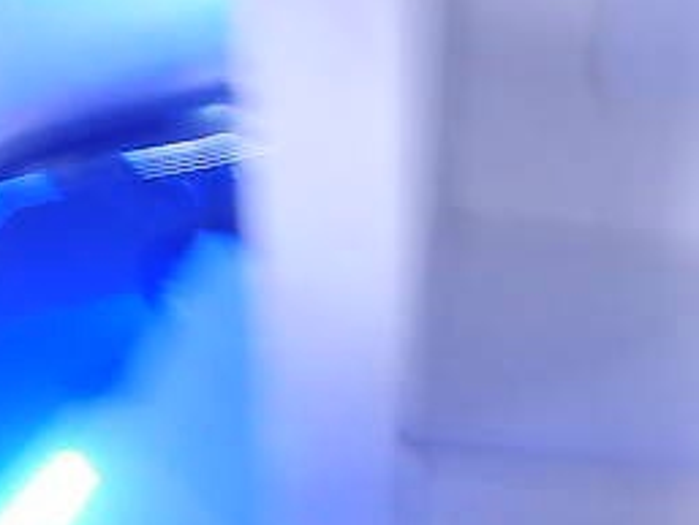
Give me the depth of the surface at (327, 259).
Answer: 142 millimetres.
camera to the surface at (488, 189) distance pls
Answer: 205 millimetres.
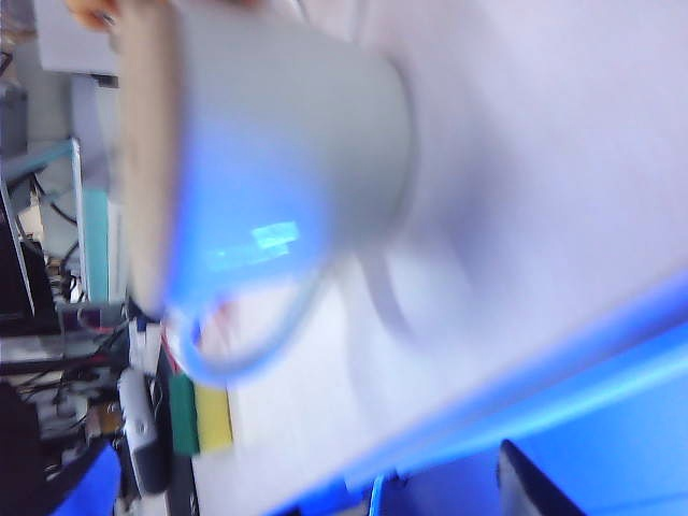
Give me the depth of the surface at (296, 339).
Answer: 258 millimetres.
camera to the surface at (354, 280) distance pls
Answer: 197 millimetres.
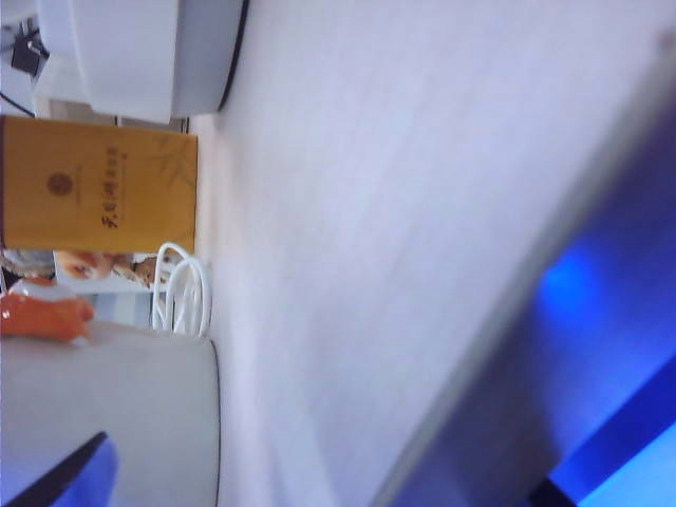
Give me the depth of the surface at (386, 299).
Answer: 57 millimetres.
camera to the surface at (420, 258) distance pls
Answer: 50 millimetres.
